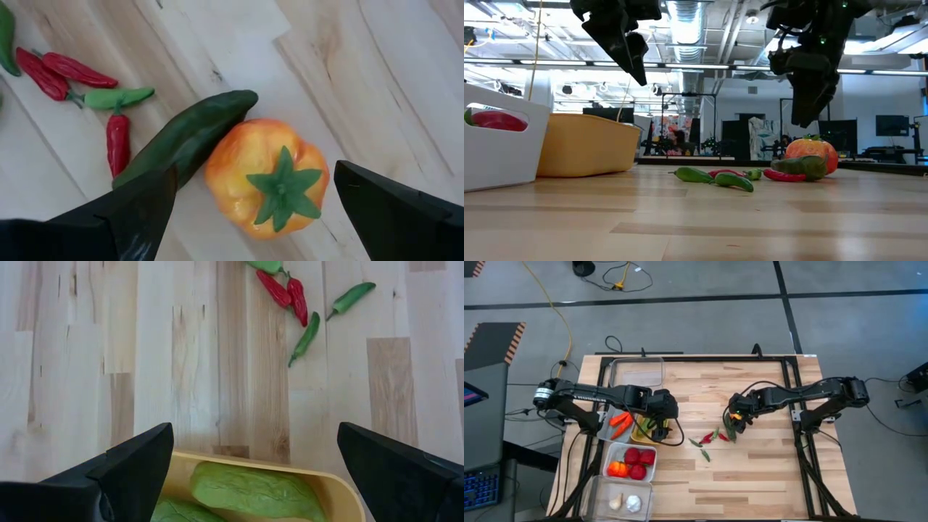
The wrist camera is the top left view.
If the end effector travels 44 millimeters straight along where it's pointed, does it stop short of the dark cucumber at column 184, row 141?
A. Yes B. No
A
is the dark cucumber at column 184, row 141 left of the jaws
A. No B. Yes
B
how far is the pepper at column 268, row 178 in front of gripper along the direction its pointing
18 millimeters.
